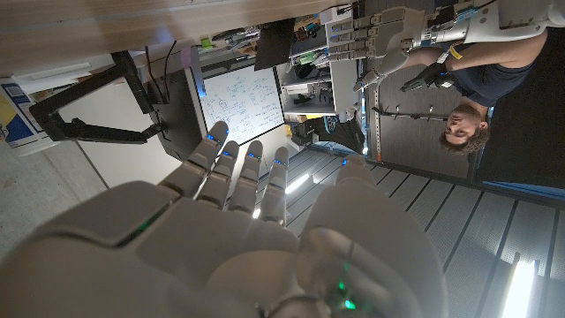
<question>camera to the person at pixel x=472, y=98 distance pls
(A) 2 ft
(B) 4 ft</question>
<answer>(B) 4 ft</answer>
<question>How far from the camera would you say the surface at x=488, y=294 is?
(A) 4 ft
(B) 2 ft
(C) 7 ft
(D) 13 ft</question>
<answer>(A) 4 ft</answer>
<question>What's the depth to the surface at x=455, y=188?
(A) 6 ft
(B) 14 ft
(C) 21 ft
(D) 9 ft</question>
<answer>(A) 6 ft</answer>
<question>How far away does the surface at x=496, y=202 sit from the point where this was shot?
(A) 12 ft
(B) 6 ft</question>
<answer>(B) 6 ft</answer>
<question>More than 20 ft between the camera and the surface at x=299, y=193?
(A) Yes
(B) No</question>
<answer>(B) No</answer>
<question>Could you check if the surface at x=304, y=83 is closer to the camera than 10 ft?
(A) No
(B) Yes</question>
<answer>(B) Yes</answer>
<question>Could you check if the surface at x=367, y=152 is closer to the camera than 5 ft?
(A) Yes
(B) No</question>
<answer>(B) No</answer>
